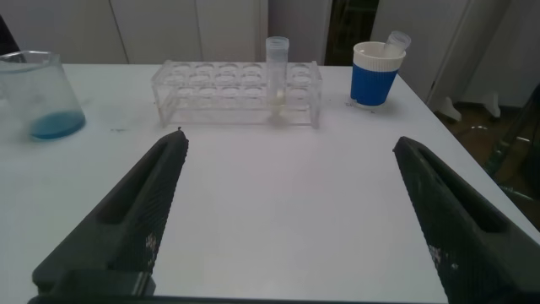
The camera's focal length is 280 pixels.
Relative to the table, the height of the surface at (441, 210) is 0.16 meters.
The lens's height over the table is 0.23 meters.
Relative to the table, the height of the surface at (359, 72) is 0.06 meters.
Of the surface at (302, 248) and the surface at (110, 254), the surface at (302, 248) is lower.
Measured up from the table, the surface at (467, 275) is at 0.16 meters.
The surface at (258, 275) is 0.00 meters above the table.
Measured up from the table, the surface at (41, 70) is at 0.10 meters.
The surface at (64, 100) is 0.05 meters above the table.
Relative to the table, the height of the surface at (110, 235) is 0.17 meters.
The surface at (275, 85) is 0.06 meters above the table.
